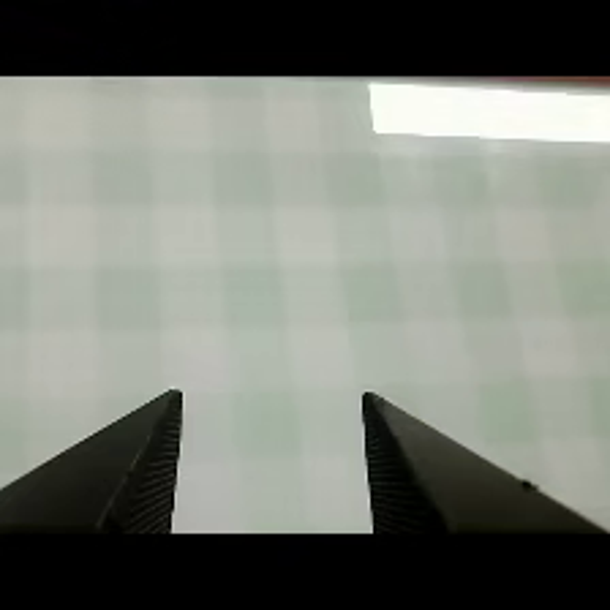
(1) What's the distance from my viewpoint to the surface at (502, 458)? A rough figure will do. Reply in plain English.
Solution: From where the picture was taken, the surface at (502, 458) is about 364 millimeters away.
